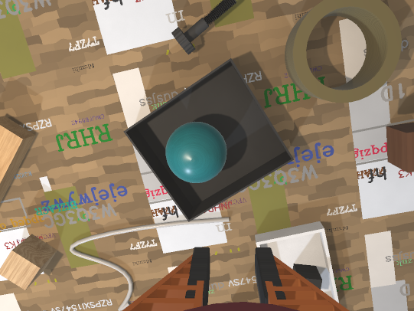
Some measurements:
### Which is more close to camera, the cube at (27, 261) or the ball at (196, 152)?
The ball is closer to the camera.

### What's the front-to-back distance from the bolt at (202, 24) to pixel (145, 187), relative to the camera?
Pixel (145, 187) is farther by 0.072 m.

### What's the depth to the tray at (234, 123)?
It's roughly 0.364 m from the lens.

### Find the distance between pixel (347, 200) and the camera.
Around 0.381 m.

### What depth does the camera see pixel (362, 132) at?
Roughly 0.359 m.

### Is pixel (304, 142) or pixel (106, 292) the nearer one?
I'd say pixel (304, 142).

